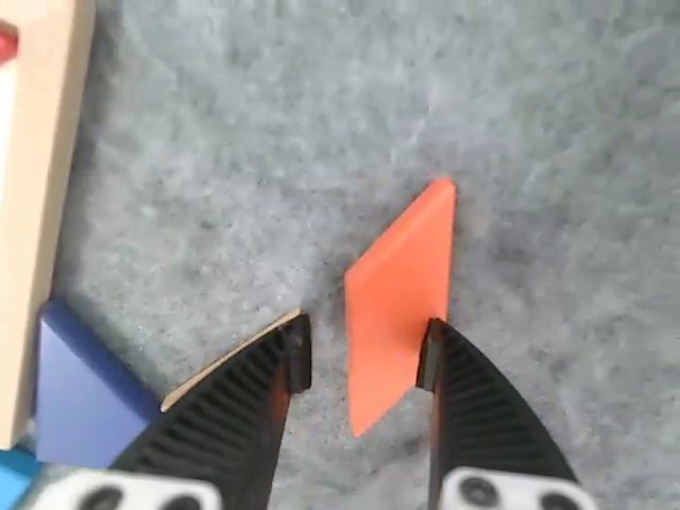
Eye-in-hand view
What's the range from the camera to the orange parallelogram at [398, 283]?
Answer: I'd estimate 120 mm.
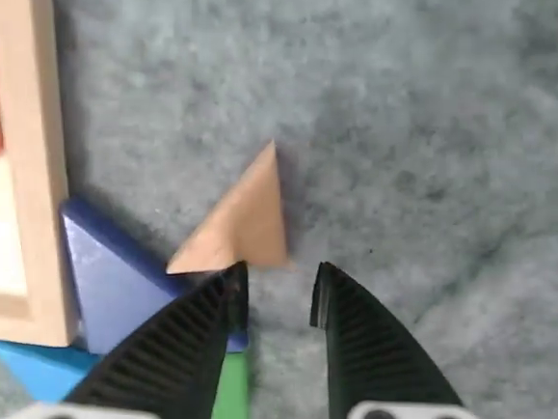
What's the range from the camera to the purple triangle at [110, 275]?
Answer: I'd estimate 127 mm.
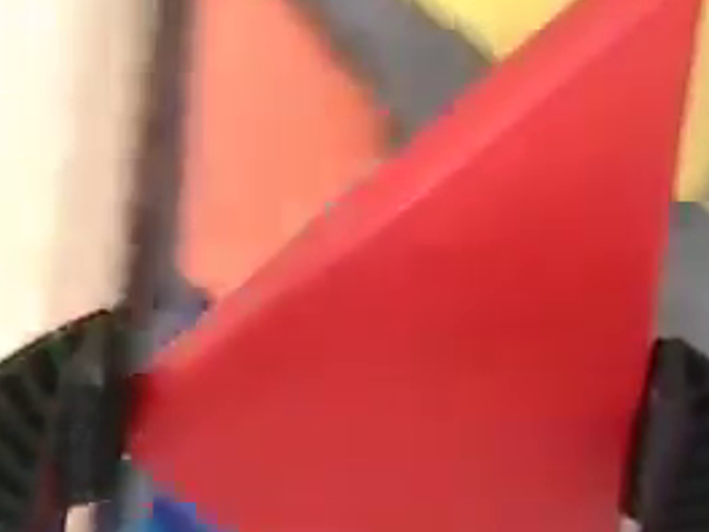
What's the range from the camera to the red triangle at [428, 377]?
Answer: I'd estimate 119 mm.
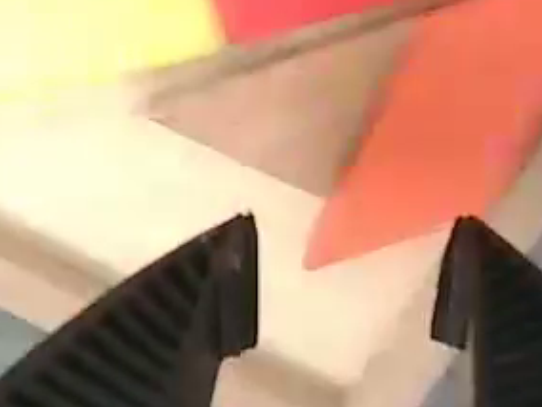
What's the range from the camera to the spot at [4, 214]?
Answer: I'd estimate 162 mm.
